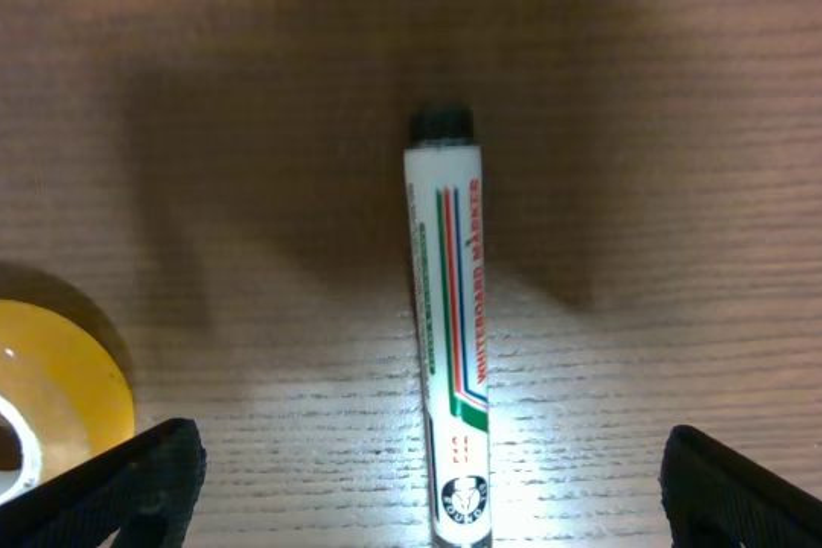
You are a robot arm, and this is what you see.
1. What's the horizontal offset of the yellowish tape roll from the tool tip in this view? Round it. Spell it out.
eight centimetres to the left
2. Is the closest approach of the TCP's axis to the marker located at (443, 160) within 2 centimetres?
no
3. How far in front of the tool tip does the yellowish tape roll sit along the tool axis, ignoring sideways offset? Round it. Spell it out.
one centimetre
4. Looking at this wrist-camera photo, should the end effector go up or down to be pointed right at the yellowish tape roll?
up
